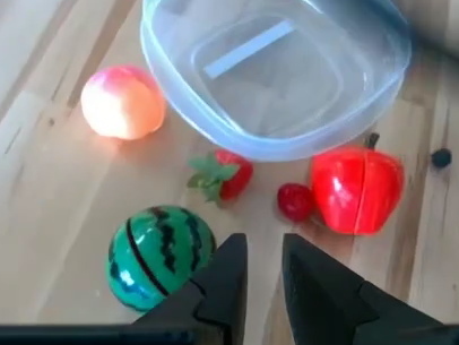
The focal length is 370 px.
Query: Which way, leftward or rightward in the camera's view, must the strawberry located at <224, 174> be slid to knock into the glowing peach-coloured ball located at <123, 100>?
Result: leftward
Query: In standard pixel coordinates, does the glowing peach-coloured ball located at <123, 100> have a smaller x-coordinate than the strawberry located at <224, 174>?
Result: yes
